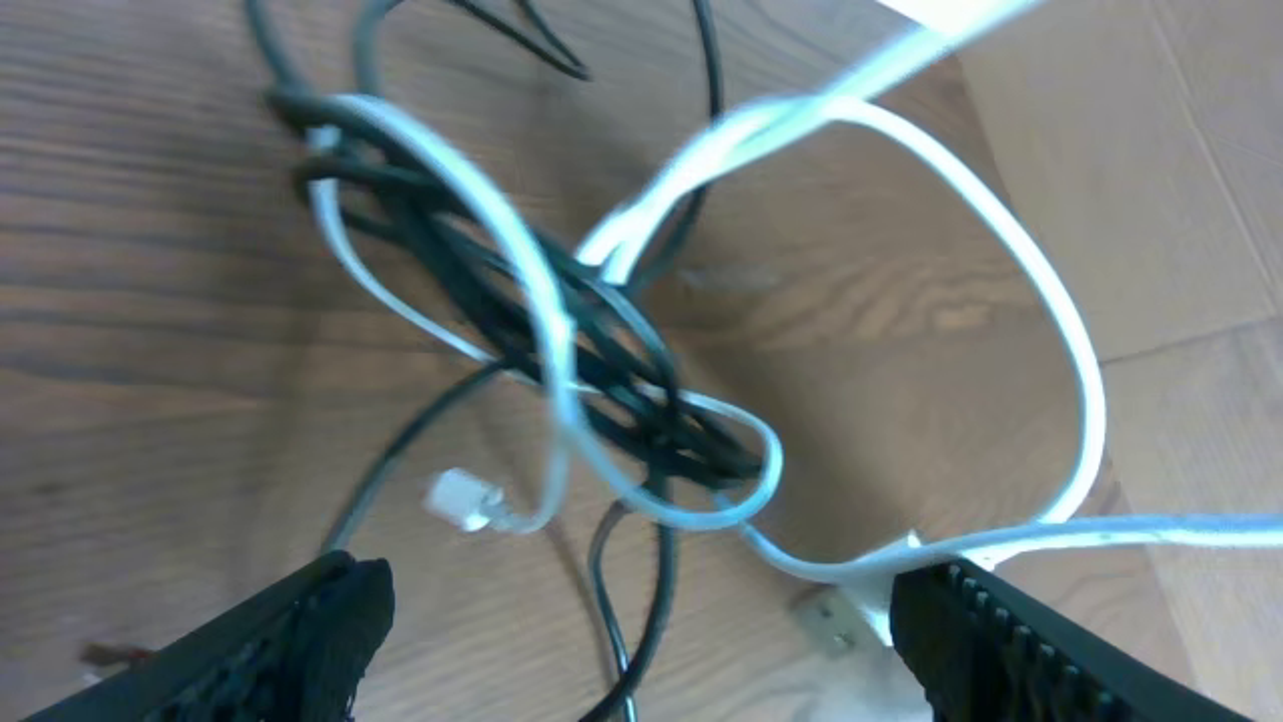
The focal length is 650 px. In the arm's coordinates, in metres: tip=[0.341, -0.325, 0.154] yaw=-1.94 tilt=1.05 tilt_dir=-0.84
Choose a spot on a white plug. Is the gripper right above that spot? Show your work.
White plug: at (462, 500)
Going straight down, the gripper lands at: (338, 623)
Offset right in the image: about 0.035 m
Offset up in the image: about 0.043 m
Image right, in the arm's axes = (cos(yaw), sin(yaw)) = (cos(-1.94), sin(-1.94)) = (-0.361, -0.933)
Image up, in the arm's axes = (-sin(yaw), cos(yaw)) = (0.933, -0.361)
Move = offset right * image right + offset up * image up = 0.035 * (-0.361, -0.933) + 0.043 * (0.933, -0.361) = (0.027, -0.048) m
New position = tip + move = (0.341, -0.325) + (0.027, -0.048) = (0.368, -0.373) m
Distance to move = sqrt(0.027^2 + (-0.048)^2) = 0.055 m
Lined up (within 0.02 m)? 0.055 >= 0.02, so no
